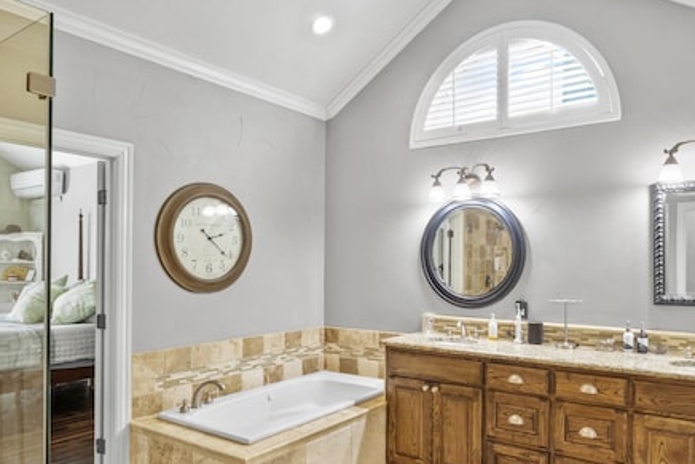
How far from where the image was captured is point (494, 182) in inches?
143

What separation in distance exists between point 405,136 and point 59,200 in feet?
14.3

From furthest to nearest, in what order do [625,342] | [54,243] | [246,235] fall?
1. [54,243]
2. [246,235]
3. [625,342]

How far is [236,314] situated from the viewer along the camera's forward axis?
3827 millimetres

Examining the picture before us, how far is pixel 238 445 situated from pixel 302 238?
1.96m

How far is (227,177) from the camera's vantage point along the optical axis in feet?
12.6

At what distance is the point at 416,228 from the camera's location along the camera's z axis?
403 cm

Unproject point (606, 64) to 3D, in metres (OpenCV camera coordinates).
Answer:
(1.62, -1.04, 3.25)

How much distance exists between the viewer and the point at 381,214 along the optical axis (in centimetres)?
423

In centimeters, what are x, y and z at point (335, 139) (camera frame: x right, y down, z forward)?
(-9, -77, 460)

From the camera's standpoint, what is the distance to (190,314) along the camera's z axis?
3.54 m

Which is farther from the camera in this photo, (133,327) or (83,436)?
(83,436)

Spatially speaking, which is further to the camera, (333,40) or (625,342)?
(333,40)

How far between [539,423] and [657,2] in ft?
8.45

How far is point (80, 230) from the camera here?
6517mm

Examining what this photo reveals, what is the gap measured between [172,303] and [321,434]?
4.16ft

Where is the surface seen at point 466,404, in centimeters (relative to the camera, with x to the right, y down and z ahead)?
(72, 104, 307)

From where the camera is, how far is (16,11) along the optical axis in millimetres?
2392

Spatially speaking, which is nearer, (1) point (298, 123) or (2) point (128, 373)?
(2) point (128, 373)

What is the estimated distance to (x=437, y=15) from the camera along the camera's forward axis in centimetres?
405

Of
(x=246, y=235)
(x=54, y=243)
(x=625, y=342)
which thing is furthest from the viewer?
(x=54, y=243)

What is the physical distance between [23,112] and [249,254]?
2014 millimetres

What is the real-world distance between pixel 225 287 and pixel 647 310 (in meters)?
2.76
